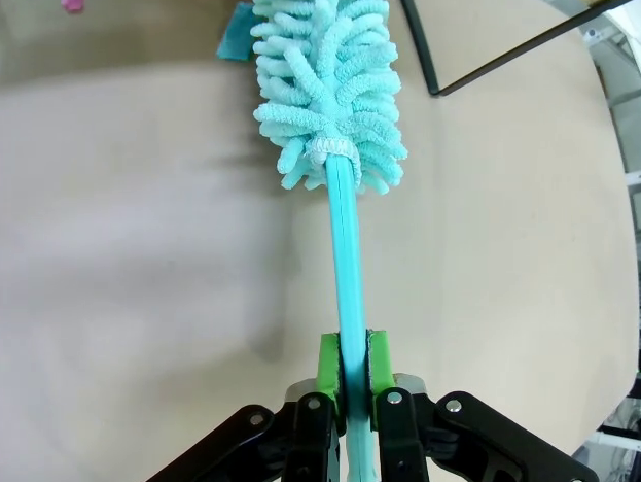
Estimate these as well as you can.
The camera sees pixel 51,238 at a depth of 15.9 cm.
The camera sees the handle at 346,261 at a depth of 13.4 cm.
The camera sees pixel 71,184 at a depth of 16.6 cm.
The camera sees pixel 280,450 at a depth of 9.7 cm.
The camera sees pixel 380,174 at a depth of 15.6 cm.
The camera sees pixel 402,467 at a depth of 7.4 cm.
